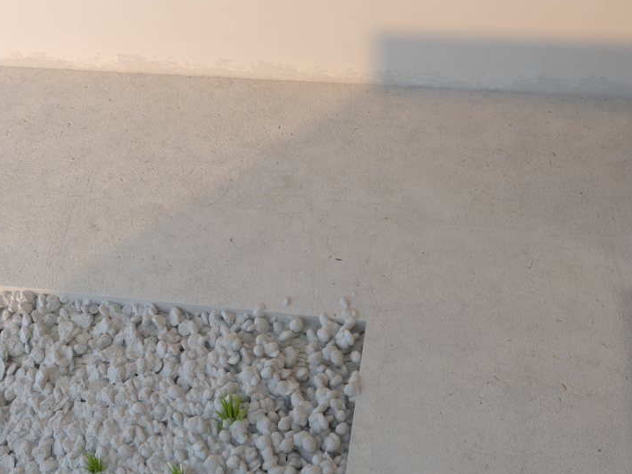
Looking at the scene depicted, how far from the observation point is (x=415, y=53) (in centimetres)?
282

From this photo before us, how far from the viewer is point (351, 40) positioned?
111 inches

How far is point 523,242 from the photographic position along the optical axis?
2373mm

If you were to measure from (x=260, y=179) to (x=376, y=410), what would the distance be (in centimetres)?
95

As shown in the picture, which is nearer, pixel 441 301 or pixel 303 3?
pixel 441 301

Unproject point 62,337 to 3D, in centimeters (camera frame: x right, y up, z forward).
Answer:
(-74, -29, 221)

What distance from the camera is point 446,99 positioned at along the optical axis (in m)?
2.86

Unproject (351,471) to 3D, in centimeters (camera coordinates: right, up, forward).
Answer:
(9, -58, 186)

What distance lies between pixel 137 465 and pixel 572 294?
1291 millimetres

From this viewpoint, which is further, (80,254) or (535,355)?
(80,254)

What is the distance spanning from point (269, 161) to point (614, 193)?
3.62 feet

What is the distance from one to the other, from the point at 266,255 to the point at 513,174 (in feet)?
2.79

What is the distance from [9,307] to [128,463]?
681 millimetres

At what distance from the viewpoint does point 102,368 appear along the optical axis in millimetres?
2108

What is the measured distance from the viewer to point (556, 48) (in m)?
2.74

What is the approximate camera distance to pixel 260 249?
7.84ft

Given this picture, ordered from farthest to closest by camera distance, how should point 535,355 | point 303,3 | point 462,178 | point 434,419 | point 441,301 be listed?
point 303,3 > point 462,178 > point 441,301 > point 535,355 > point 434,419

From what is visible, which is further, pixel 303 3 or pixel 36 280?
pixel 303 3

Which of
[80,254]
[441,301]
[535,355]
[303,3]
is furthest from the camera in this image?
[303,3]

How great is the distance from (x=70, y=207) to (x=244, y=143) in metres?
0.62

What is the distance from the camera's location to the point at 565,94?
2853 millimetres

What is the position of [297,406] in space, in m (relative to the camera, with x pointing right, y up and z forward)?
(-0.05, -0.44, 1.98)

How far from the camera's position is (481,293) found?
2.24 m
